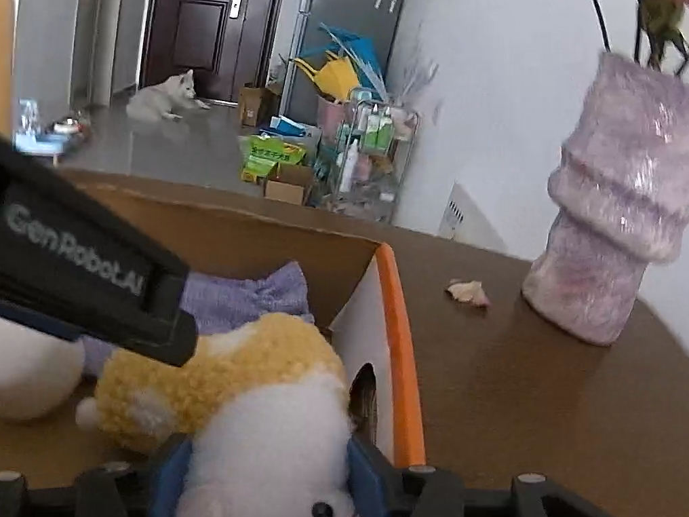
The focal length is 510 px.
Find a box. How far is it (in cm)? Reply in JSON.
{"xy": [287, 184], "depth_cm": 202.7}
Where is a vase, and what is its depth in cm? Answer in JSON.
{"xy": [626, 180], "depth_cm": 30.9}
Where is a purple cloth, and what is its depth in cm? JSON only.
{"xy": [220, 303], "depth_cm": 25.6}
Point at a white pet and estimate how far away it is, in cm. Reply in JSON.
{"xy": [152, 104], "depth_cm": 352.2}
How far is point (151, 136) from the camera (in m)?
3.214
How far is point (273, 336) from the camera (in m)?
0.182
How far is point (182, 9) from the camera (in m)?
3.835
